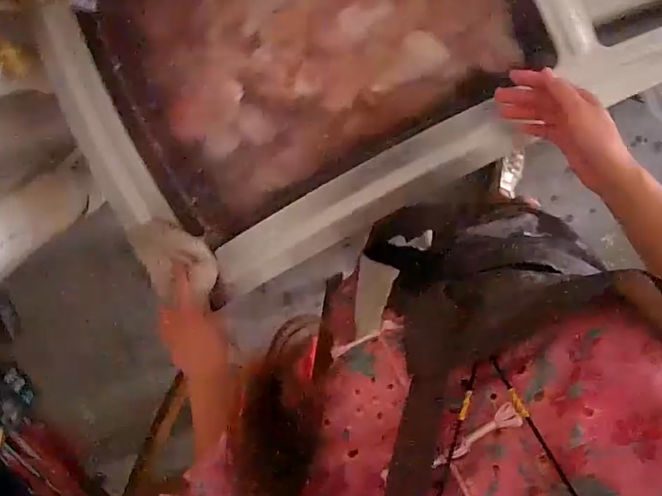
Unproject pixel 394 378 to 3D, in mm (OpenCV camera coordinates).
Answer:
(35, 76, 250)

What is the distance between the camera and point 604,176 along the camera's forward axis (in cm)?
31.4

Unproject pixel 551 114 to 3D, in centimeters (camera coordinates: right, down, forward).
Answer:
(20.2, -12.8, 36.4)

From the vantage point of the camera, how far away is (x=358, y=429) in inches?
9.13

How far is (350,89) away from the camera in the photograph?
527 millimetres

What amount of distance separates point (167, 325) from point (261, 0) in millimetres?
425

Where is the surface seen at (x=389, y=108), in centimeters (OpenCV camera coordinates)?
(6.7, -17.3, 53.0)

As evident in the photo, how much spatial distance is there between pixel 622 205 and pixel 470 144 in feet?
0.686

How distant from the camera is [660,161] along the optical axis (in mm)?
1163

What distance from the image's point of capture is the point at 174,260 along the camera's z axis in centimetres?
53.1

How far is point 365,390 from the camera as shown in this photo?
0.248 metres

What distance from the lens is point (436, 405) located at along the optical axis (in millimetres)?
218

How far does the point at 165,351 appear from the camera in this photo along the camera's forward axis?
530 millimetres

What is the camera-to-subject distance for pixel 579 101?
1.022 feet
